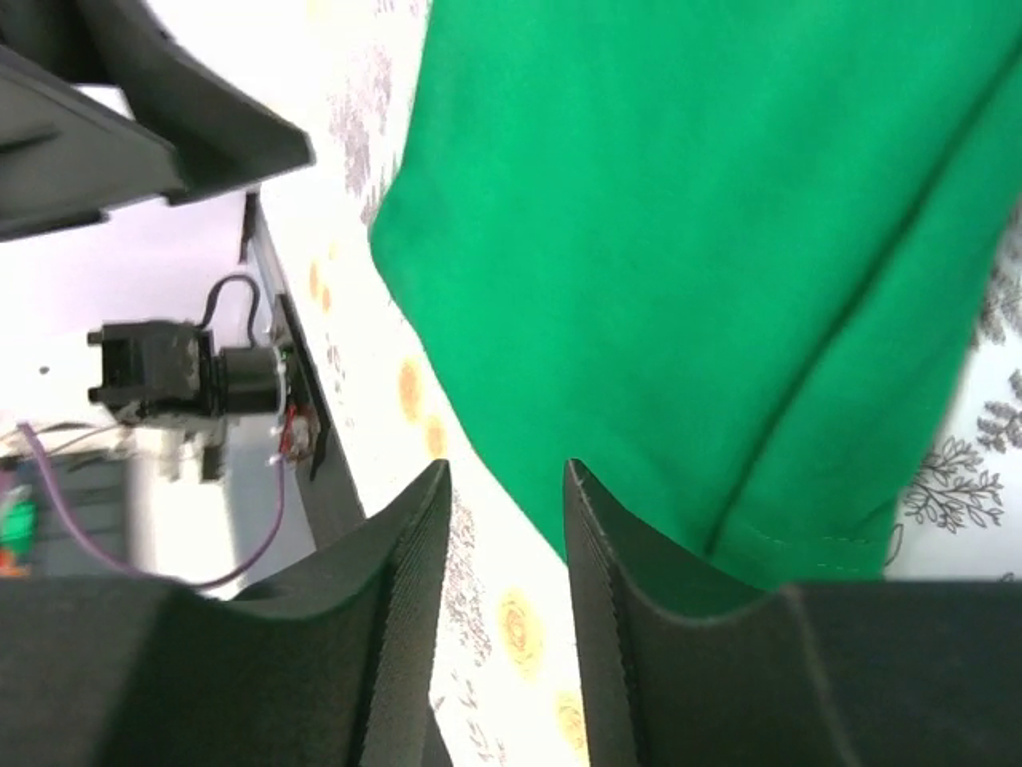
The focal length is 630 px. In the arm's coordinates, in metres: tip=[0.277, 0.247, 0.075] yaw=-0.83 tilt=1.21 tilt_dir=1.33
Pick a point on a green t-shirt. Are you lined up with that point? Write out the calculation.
Green t-shirt: at (705, 240)
Spot straight below the gripper: (645, 461)
Offset right in the picture ≈ 0.023 m
Offset up in the picture ≈ 0.056 m
Picture right, in the arm's axes = (cos(yaw), sin(yaw)) = (cos(-0.83), sin(-0.83)) = (0.675, -0.738)
Picture up, in the arm's axes = (-sin(yaw), cos(yaw)) = (0.738, 0.675)
Move = offset right × picture right + offset up × picture up = 0.023 × (0.675, -0.738) + 0.056 × (0.738, 0.675) = (0.057, 0.021) m
Goal = tip + move = (0.277, 0.247) + (0.057, 0.021) = (0.334, 0.268) m
Length of the move = √(0.057² + 0.021²) = 0.061 m
Lined up (within 0.02 m)? 0.061 ≥ 0.02, so no
